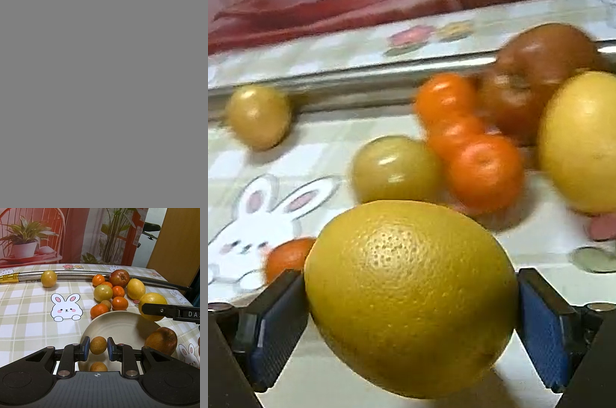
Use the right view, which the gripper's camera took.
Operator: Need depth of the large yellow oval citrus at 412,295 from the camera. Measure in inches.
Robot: 4.6 inches
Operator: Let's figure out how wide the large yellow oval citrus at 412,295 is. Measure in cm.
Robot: 5.2 centimeters
